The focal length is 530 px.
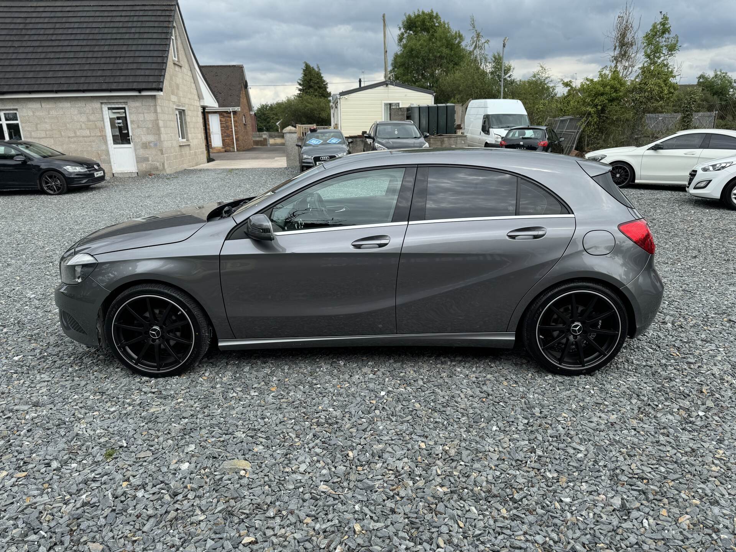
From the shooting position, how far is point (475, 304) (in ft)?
12.6

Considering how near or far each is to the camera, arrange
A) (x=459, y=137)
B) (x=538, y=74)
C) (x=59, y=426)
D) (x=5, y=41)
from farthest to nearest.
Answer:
(x=538, y=74)
(x=459, y=137)
(x=5, y=41)
(x=59, y=426)

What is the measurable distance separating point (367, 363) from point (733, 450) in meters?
2.41

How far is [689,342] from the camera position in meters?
4.54

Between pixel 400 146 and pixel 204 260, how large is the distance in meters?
14.2

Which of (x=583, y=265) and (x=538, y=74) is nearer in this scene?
(x=583, y=265)

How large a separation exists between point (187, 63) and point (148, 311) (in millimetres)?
24115

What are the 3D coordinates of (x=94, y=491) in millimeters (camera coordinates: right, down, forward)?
(-1447, 1139, 2820)

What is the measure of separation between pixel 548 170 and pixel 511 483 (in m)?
2.22

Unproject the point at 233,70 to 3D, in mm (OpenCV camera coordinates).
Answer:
(-11026, -16797, 43688)

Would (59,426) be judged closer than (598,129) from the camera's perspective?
Yes

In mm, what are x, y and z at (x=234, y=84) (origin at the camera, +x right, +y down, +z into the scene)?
(-10456, -15059, 41906)

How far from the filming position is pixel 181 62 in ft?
77.5

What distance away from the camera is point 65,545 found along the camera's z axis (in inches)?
97.5

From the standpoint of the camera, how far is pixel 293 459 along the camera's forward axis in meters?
3.06

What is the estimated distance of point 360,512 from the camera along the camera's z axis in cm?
266

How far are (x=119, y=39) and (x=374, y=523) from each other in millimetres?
22279

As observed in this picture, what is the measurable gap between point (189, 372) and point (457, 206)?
7.79ft

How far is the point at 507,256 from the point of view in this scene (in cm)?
374

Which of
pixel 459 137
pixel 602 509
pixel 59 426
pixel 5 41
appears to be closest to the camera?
pixel 602 509

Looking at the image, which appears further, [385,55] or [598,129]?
[385,55]

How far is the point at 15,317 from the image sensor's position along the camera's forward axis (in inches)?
210
